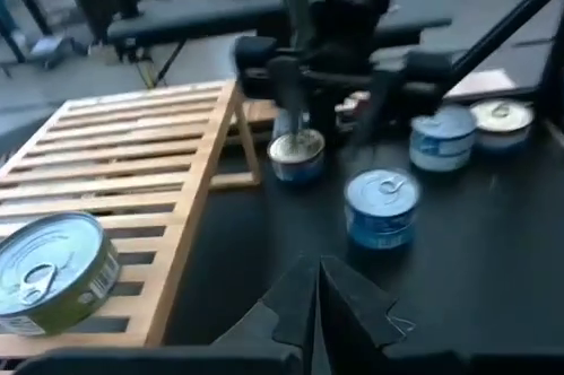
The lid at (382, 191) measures 8 cm across.
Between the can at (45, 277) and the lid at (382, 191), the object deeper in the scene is the lid.
